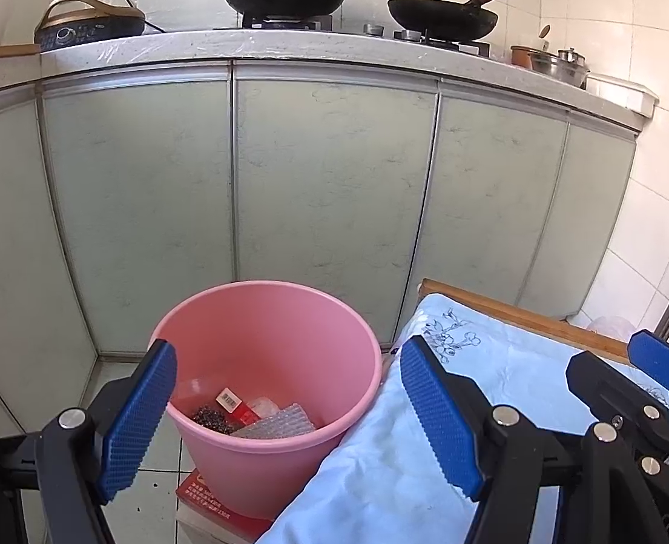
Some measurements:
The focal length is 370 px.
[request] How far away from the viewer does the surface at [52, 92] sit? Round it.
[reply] That's 48 cm.
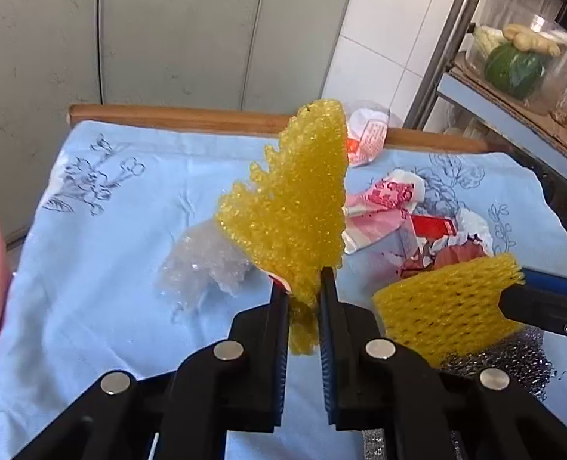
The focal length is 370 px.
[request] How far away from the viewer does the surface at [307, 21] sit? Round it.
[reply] That's 91 cm.
